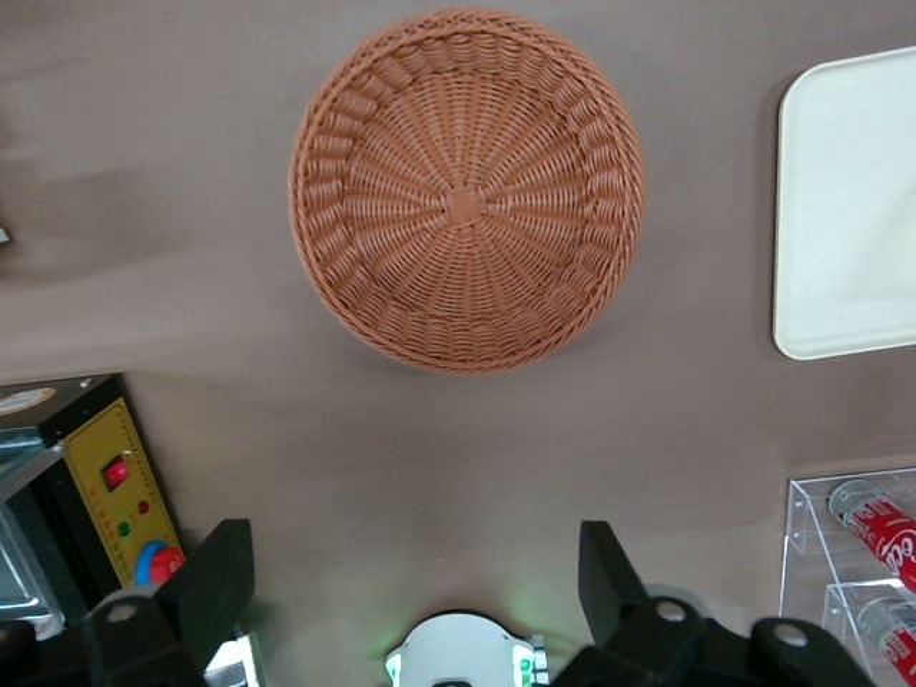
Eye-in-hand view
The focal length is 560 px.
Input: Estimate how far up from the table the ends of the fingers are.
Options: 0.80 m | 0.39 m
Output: 0.39 m
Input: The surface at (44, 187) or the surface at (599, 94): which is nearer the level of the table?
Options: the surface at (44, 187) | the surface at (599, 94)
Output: the surface at (44, 187)
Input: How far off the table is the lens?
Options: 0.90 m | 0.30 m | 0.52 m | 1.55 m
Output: 0.52 m
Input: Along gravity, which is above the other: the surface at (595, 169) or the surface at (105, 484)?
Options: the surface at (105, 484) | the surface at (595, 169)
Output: the surface at (105, 484)
